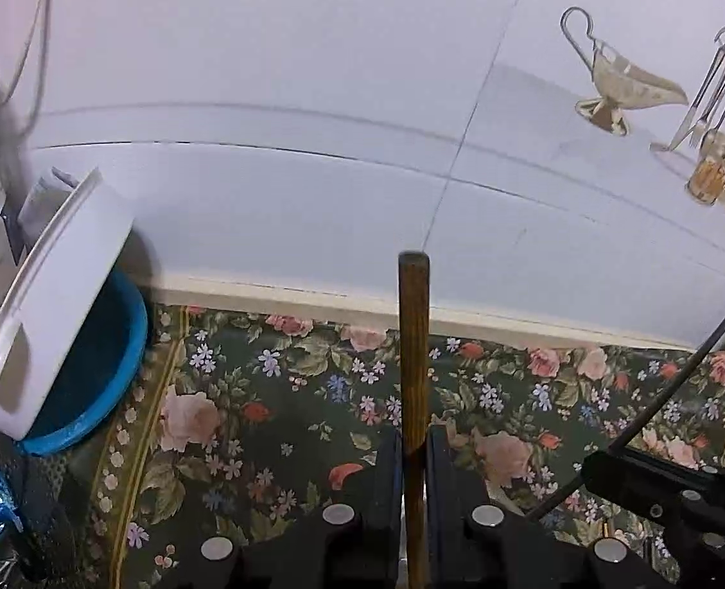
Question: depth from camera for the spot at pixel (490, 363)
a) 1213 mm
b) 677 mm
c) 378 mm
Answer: c) 378 mm

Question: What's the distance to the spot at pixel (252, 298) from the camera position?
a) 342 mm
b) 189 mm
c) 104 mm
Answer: a) 342 mm

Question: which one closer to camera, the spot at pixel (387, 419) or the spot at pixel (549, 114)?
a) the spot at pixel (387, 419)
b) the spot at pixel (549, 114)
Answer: b) the spot at pixel (549, 114)

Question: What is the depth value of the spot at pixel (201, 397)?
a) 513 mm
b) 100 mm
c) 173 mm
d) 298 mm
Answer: d) 298 mm

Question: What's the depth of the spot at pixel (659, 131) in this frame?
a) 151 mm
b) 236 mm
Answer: b) 236 mm

